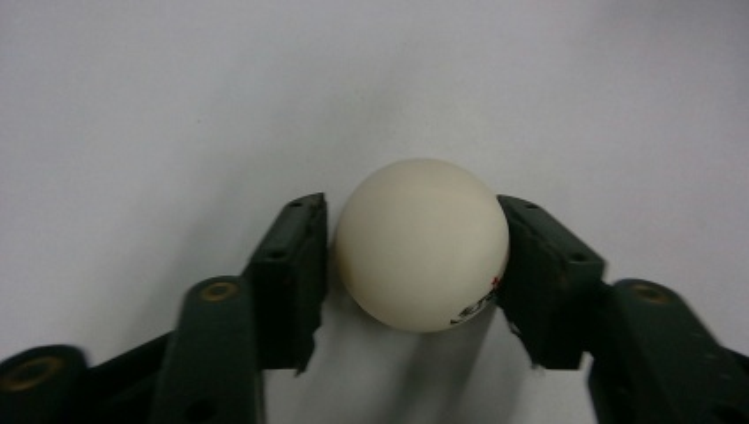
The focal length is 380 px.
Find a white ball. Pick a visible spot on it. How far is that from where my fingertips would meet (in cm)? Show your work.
Where the fingertips would meet: at (407, 237), depth: about 11.4 cm
White ball: at (423, 234), depth: about 6.7 cm
Ahead = object depth - fingertip depth = 6.7 - 11.4 = -4.7 cm
Right of the fingertips: about -0.1 cm
Down from the fingertips: about -0.4 cm
Total distance = sqrt(ahead^2 + right^2 + down^2) = sqrt((-4.7)^2 + (-0.1)^2 + (-0.4)^2) = 4.7 cm
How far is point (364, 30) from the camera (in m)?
0.135
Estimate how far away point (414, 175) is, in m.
0.076
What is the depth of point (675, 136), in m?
0.124
